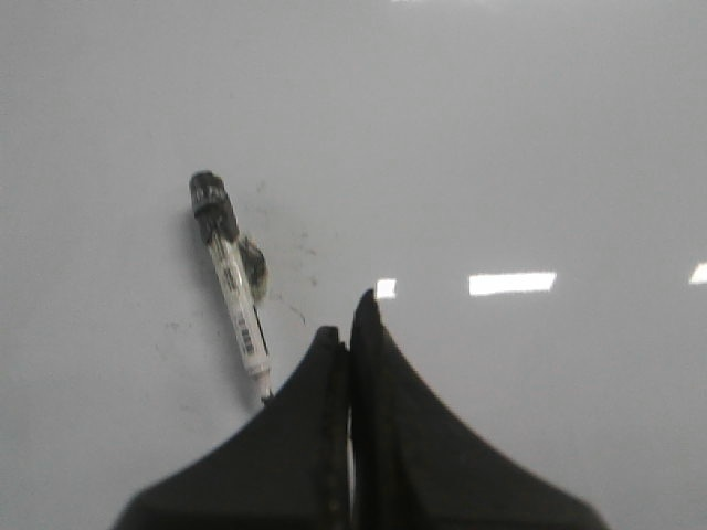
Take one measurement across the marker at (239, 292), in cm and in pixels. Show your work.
Real span ~ 12.8 cm
Edge pixels: (200, 173), (270, 383)
Span in pixels = sqrt((270 - 200)**2 + (383 - 173)**2) = 221 px
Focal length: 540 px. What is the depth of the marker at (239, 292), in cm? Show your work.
Distance from the camera = focal length * real span / span in pixels = 540 * 12.8 / 221 = 31.3 cm
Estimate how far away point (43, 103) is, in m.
0.35
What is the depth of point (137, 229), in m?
0.34
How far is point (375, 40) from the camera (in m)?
0.36
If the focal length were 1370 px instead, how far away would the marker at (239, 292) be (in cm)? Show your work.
Distance from the camera = focal length * real span / span in pixels = 1370 * 12.8 / 221 = 79.3 cm
